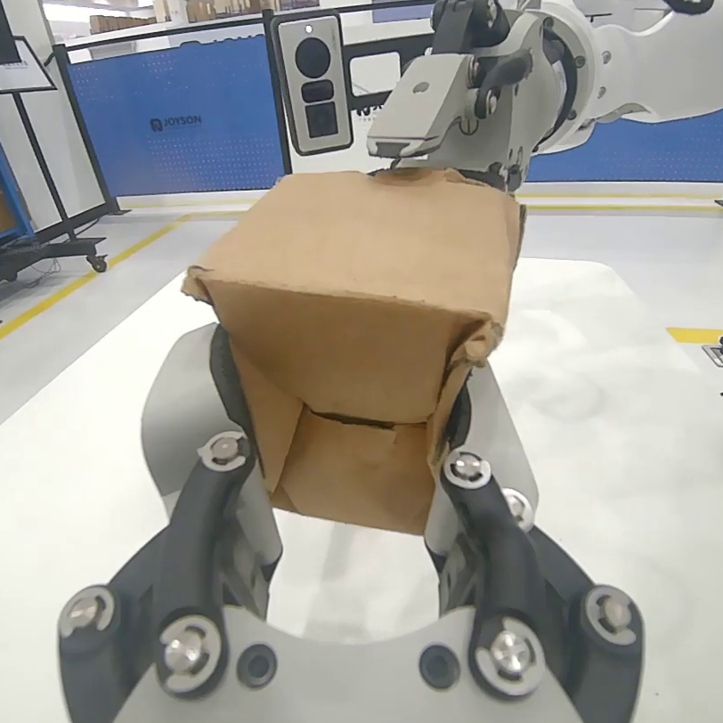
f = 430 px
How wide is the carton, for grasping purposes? 0.069m
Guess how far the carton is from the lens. 0.101m
